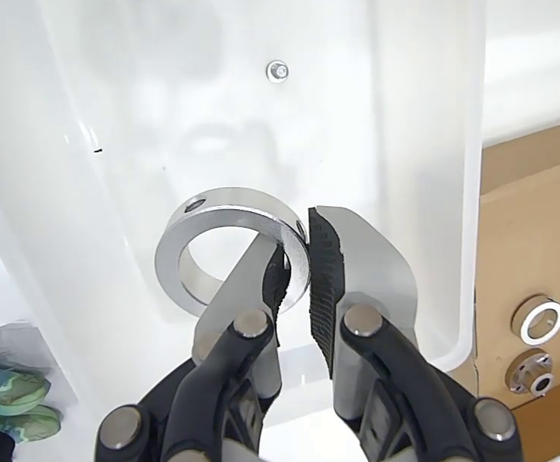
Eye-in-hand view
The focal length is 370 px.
nearer the camera? the spot at (x=258, y=381) or the spot at (x=195, y=7)

The spot at (x=258, y=381).

Tell me: the spot at (x=197, y=101) or the spot at (x=226, y=209), which is nearer the camera?

The spot at (x=226, y=209).

What's the distance to the spot at (x=141, y=179) from the camera position?

0.234 meters.

please estimate depth for the spot at (x=25, y=145)

0.219 meters.

Distance of the spot at (x=420, y=35) from the lens?

0.221 meters.

The spot at (x=25, y=145) to the spot at (x=258, y=381), how far?

0.207 meters.

